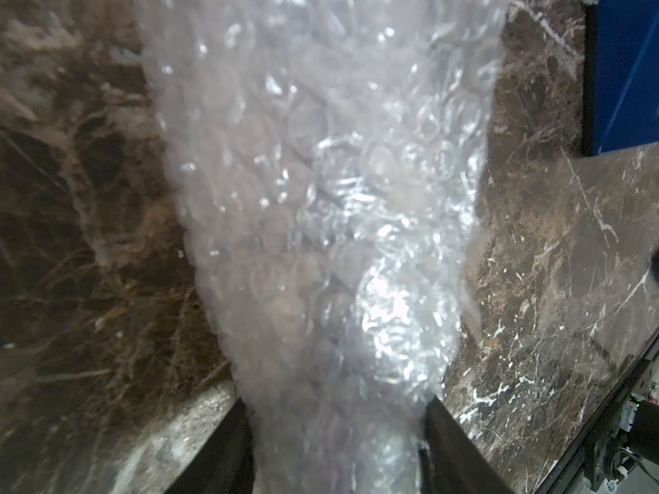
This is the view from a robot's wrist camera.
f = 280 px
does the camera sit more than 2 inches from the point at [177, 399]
yes
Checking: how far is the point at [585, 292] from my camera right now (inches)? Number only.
10.8
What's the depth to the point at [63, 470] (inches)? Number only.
3.5
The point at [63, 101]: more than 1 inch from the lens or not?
yes
